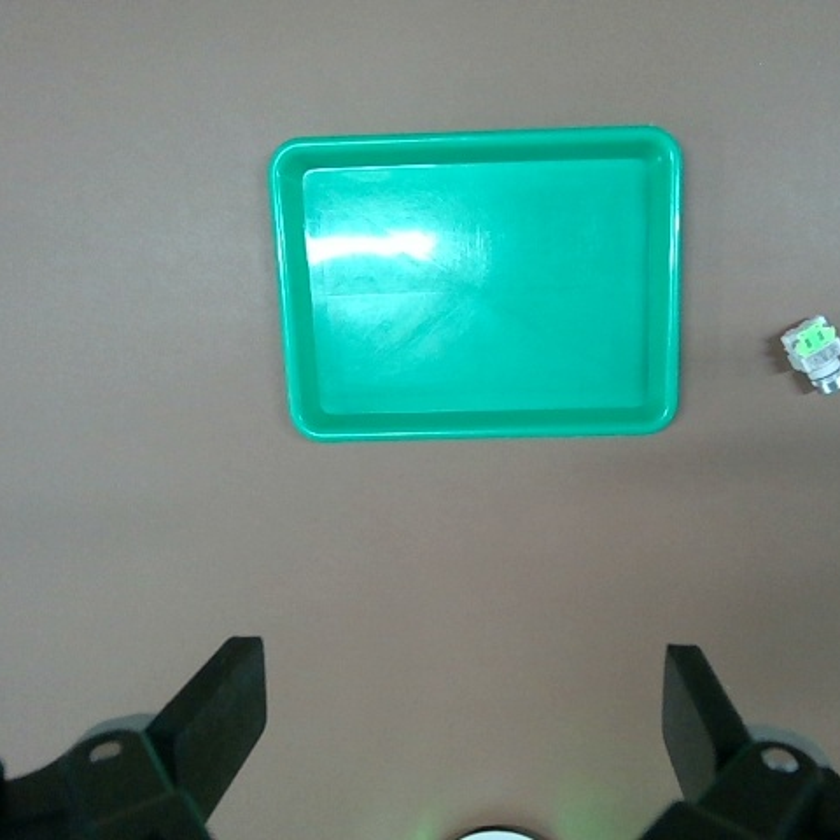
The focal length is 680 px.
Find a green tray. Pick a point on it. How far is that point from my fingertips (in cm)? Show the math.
Where the fingertips would meet: pixel (465, 684), depth ~ 16.4 cm
Green tray: pixel (480, 280), depth ~ 58.8 cm
Ahead = object depth - fingertip depth = 58.8 - 16.4 = 42.4 cm
Right of the fingertips ~ -1.3 cm
Down from the fingertips ~ -18.9 cm
Distance = sqrt(ahead**2 + right**2 + down**2) = sqrt(42.4**2 + (-1.3)**2 + (-18.9)**2) = 46.4 cm
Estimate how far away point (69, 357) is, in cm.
60.5
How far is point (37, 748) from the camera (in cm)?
68.5
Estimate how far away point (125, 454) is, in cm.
62.2
